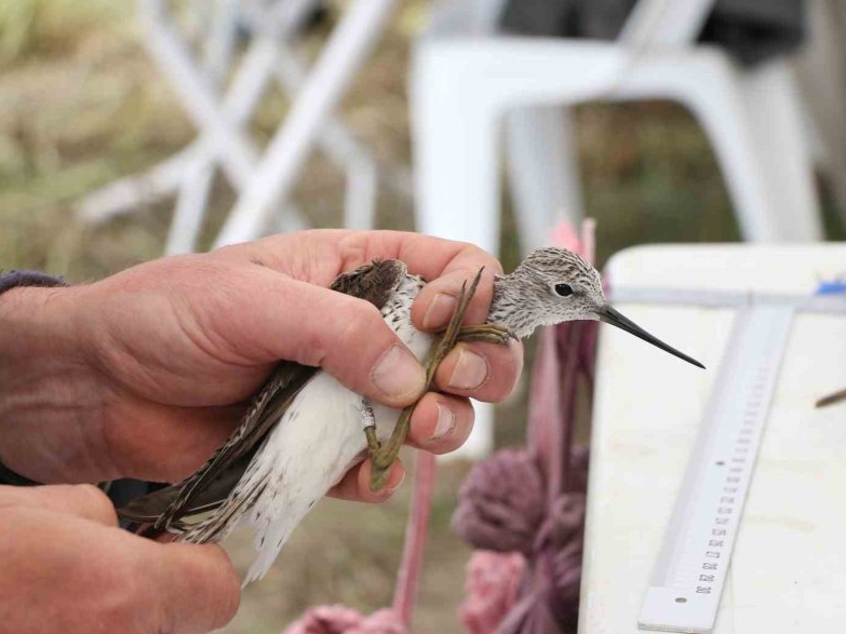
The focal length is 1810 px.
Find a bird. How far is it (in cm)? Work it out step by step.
Pixel: (347, 420)
Opposite edges: (144, 533), (585, 260)
Size in the image = sqrt((585 - 144)**2 + (533 - 260)**2) = 519 px
Real size ~ 18.0 cm
Distance from the camera = focal length * real size / size in the image = 1810 * 18.0 / 519 = 62.8 cm
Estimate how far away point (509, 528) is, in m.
0.692
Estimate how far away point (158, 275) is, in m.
0.663
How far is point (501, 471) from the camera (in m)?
0.707
